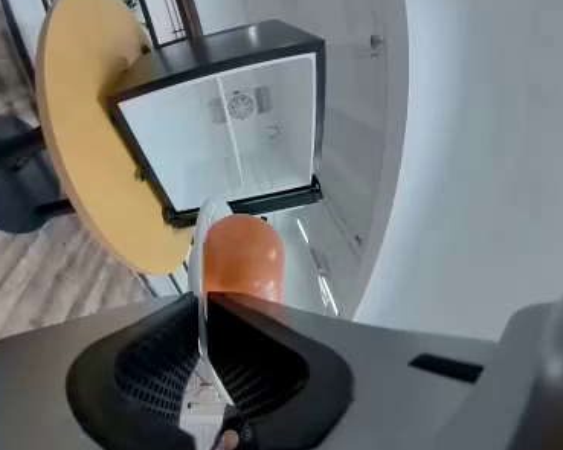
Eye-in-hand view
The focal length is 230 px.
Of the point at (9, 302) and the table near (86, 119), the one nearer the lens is the table near (86, 119).
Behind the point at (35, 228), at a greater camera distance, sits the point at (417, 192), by 120 cm.
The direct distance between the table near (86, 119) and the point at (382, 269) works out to 275 cm.
